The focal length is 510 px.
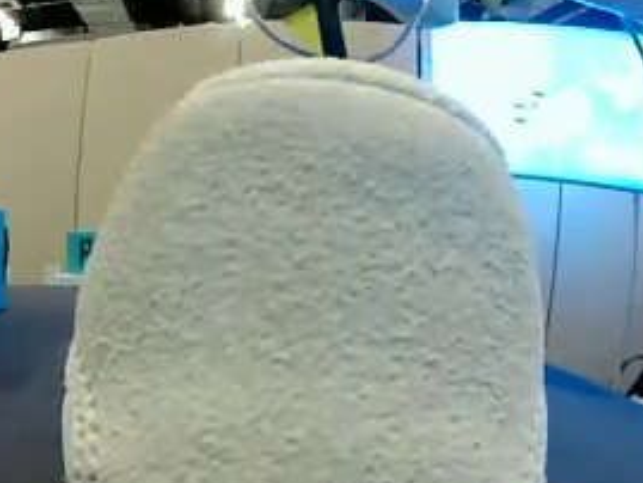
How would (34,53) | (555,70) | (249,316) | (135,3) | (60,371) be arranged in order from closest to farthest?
(249,316), (60,371), (555,70), (34,53), (135,3)

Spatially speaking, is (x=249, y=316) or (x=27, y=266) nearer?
(x=249, y=316)

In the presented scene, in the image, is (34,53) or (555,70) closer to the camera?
(555,70)

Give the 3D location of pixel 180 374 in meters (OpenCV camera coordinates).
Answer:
(-0.014, 0.013, 0.049)

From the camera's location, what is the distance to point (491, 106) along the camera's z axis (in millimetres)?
1890

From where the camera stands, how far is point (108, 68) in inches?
89.02

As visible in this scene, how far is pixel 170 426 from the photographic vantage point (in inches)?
1.86

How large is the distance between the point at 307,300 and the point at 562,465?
26.0 centimetres

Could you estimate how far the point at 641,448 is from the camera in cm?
26.5

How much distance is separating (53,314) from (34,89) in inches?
86.38

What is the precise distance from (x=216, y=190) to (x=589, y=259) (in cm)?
274.3

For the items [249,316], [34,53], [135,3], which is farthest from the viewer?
[135,3]

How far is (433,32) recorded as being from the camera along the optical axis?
6.486ft

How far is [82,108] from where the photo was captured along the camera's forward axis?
226.0cm

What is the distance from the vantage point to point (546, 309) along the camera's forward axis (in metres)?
2.417

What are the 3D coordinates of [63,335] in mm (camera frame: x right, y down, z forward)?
(-267, 90, 468)

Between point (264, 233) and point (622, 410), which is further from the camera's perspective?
point (622, 410)

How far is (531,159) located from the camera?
5.970ft

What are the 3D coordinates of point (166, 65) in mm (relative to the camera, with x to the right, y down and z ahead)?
(-717, -872, 2261)

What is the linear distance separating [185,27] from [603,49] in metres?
1.852

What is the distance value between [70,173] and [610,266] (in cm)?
279.9

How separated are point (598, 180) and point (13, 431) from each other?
1.961 metres

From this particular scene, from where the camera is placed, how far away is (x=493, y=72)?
1.881m
